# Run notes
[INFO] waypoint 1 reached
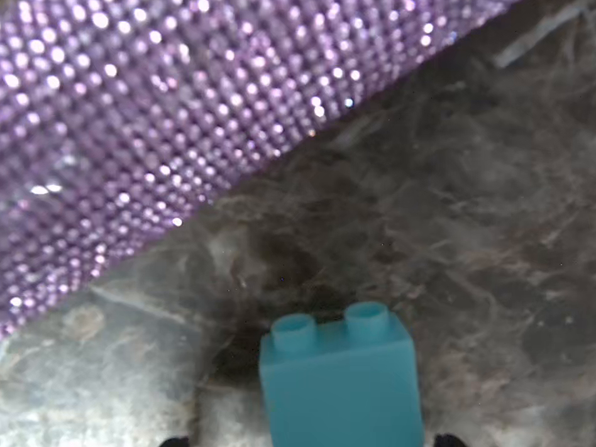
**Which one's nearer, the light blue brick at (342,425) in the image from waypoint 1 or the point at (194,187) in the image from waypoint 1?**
the point at (194,187) in the image from waypoint 1

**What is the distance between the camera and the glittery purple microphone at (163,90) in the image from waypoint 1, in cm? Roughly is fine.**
about 5 cm

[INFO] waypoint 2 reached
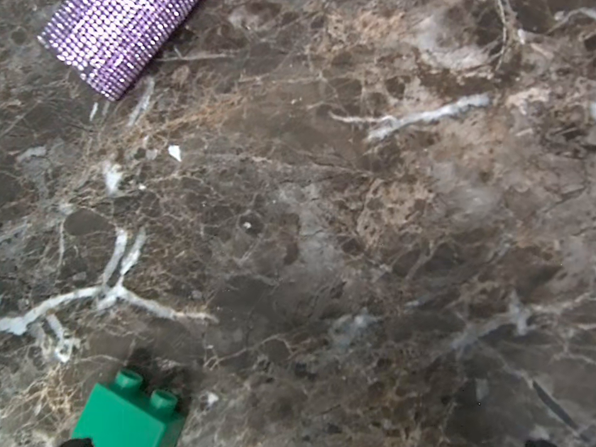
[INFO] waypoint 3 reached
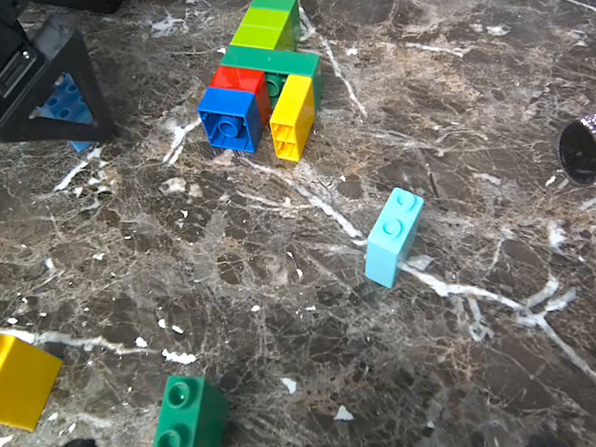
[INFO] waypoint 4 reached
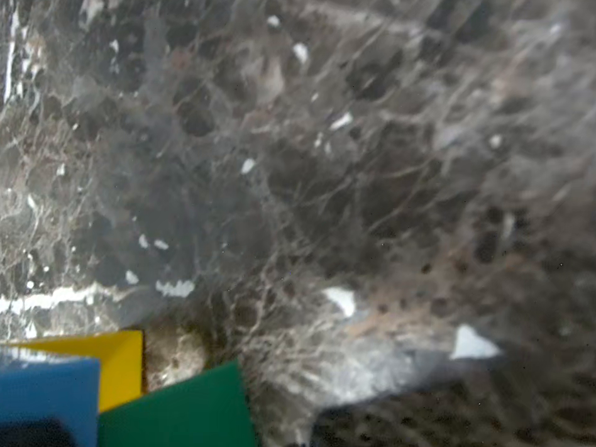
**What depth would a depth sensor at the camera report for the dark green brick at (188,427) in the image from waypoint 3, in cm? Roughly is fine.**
about 16 cm

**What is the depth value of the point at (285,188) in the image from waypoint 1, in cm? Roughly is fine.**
about 10 cm

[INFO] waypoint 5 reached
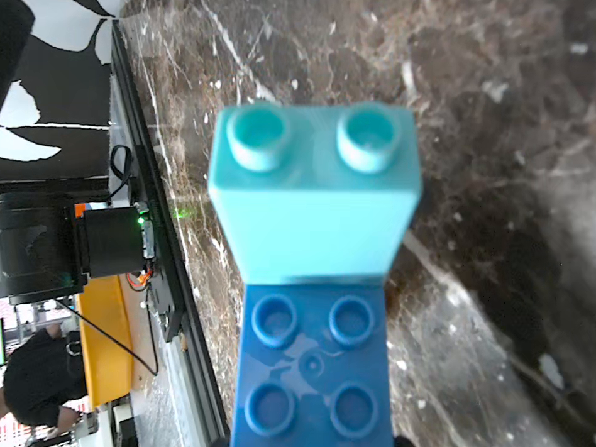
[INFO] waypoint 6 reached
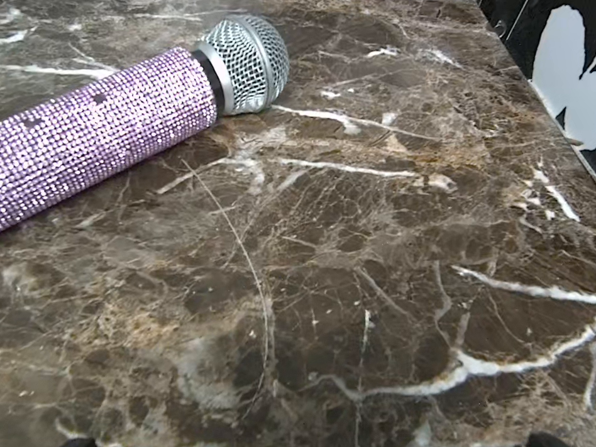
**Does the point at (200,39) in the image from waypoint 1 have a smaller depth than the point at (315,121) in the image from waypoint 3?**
yes

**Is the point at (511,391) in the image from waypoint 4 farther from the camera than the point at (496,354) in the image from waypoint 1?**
no

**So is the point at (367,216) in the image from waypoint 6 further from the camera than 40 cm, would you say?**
no

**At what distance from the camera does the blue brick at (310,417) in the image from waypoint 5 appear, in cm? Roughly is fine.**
about 8 cm

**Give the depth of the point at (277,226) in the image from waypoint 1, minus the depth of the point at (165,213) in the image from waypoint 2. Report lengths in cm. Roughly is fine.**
-9 cm

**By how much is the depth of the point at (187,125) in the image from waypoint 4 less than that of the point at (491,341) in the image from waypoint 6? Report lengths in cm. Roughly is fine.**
7 cm

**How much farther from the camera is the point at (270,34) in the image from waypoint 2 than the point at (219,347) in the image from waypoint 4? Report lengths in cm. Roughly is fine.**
7 cm

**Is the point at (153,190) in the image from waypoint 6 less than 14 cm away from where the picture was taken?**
no

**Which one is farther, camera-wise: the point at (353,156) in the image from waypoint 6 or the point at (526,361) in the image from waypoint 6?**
the point at (353,156) in the image from waypoint 6

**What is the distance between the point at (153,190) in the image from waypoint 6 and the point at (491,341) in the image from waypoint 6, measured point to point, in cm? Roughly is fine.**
about 18 cm

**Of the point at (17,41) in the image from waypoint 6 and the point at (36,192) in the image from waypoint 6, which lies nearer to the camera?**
the point at (36,192) in the image from waypoint 6

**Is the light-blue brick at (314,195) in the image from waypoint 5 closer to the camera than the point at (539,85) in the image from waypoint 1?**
yes

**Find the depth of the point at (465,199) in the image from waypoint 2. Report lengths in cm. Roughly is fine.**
about 16 cm

